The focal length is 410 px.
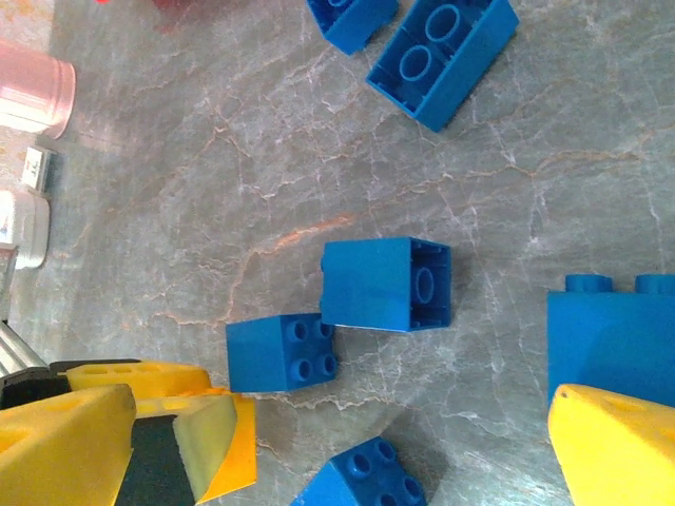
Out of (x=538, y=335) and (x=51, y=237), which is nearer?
(x=538, y=335)

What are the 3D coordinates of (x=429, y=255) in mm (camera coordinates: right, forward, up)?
(33, 155, -2)

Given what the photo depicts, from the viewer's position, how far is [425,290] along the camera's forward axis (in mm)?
149

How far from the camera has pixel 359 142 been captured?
0.640ft

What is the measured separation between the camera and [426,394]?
0.162m

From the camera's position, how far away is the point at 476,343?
0.496 ft

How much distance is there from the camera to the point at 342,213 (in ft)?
0.649

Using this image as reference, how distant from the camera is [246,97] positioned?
10.06 inches

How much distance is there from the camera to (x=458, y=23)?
0.144m

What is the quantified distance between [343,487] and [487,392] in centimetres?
6.1

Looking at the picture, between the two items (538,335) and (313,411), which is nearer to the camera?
(538,335)

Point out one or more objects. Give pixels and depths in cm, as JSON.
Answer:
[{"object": "low blue brick", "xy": [364, 479], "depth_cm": 14.9}, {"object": "big blue brick", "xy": [612, 322], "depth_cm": 9.8}, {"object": "pink cup", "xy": [33, 90], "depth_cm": 43.6}]

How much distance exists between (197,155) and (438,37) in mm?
191

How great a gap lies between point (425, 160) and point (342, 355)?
0.095 metres

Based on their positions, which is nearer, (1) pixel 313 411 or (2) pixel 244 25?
(1) pixel 313 411

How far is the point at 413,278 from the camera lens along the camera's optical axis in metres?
0.139

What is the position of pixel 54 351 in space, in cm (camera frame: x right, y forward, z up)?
(-30.5, 43.4, -10.8)

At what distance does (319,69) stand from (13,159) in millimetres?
606
